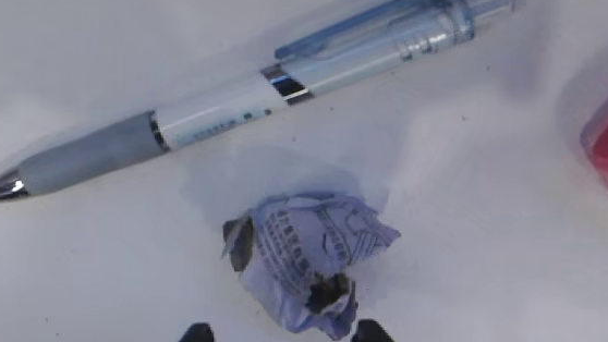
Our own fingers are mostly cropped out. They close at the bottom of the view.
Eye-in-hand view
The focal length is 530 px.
Q: Which way and how far, on each of its three axes, should the hand travel to reach the blue pen? Roughly is fine.
A: right by 4 cm / up by 6 cm / forward by 4 cm
